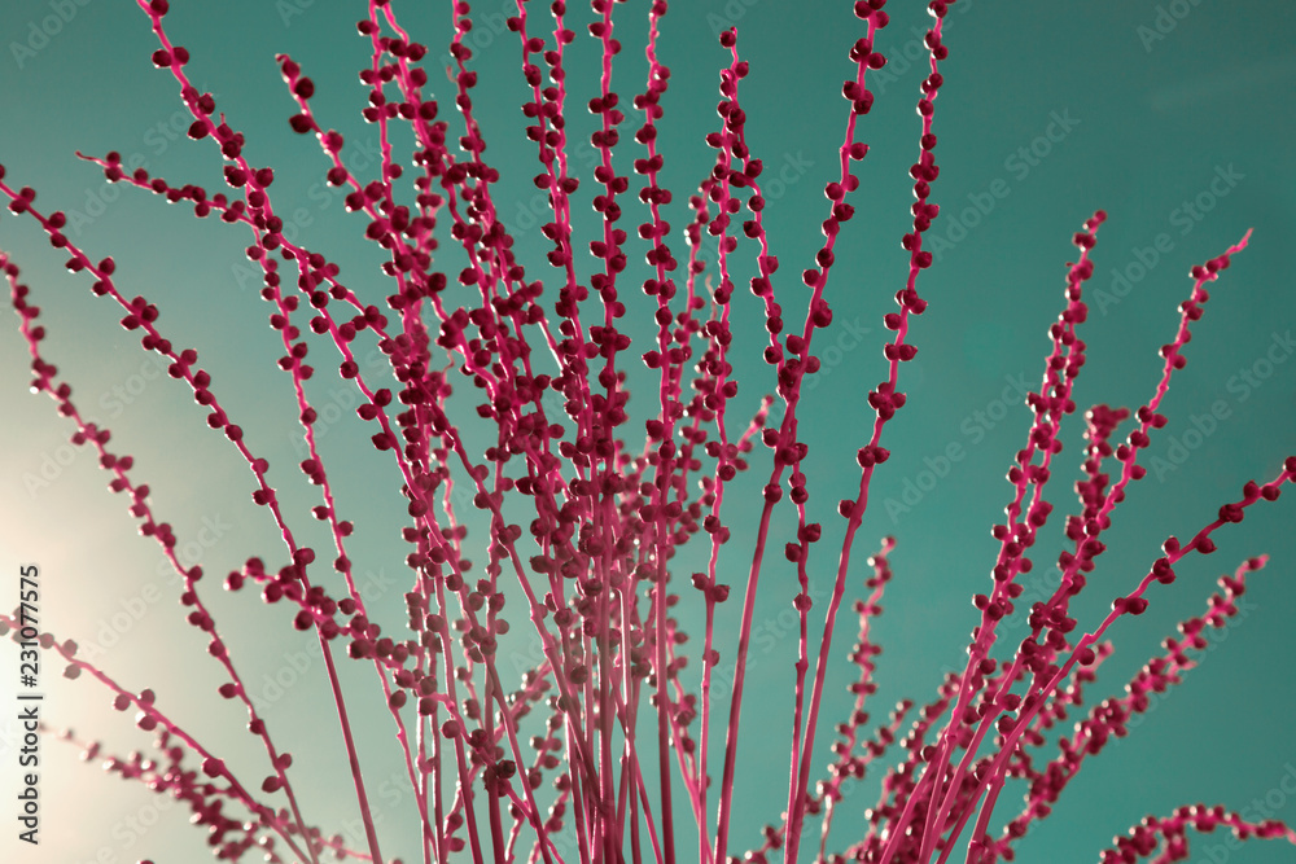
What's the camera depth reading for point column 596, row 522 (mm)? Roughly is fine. 343 millimeters.
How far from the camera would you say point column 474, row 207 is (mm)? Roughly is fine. 352 millimeters.
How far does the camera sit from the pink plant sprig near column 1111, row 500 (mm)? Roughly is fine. 357 millimeters.
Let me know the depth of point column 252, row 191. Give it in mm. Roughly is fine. 335 millimeters.
